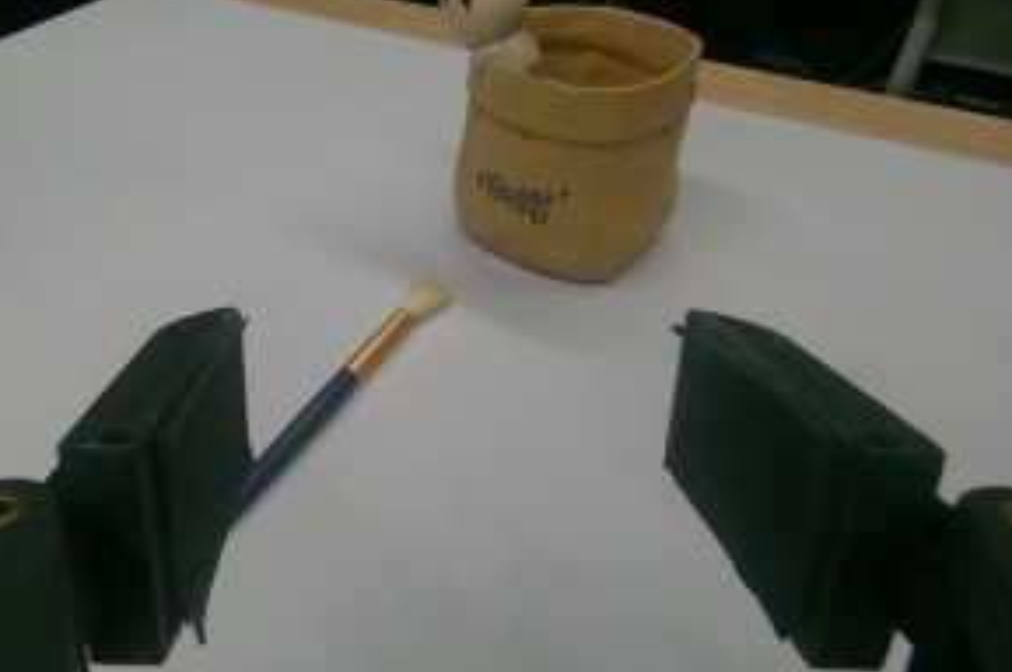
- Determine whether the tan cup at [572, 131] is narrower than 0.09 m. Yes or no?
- Yes
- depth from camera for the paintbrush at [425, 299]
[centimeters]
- 27.8 cm
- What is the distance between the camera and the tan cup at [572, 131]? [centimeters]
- 24.5 cm
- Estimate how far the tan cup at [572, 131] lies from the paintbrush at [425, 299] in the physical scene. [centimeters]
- 7.7 cm
